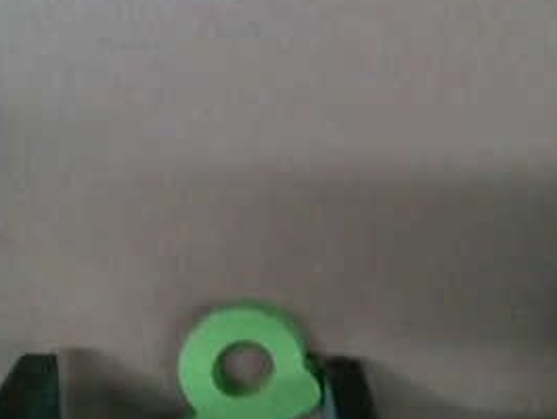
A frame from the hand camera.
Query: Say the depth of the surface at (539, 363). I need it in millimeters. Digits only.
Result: 158
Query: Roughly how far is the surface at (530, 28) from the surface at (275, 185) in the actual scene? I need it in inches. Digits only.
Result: 2.2
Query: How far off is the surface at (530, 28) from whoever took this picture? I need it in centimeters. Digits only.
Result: 14.9
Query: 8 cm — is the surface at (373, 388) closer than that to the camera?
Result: no
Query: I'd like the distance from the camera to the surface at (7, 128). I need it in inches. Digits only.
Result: 6.3
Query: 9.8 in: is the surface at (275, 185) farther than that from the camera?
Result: no
